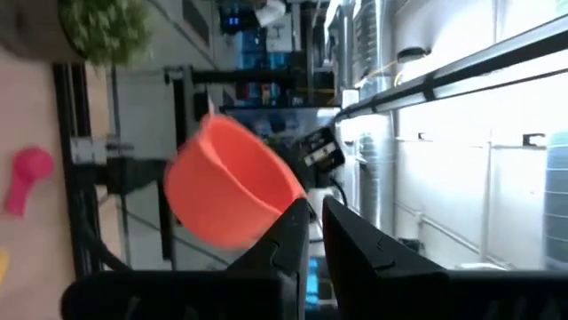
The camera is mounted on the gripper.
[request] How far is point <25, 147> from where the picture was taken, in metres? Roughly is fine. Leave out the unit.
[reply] 0.52
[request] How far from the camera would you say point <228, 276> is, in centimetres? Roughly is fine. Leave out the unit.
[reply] 3
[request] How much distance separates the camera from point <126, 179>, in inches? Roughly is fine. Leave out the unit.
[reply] 25
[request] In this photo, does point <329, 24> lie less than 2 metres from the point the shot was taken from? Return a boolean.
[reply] False
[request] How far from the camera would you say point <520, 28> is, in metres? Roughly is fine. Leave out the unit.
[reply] 2.13
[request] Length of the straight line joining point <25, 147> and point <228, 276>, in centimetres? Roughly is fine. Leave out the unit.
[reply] 68
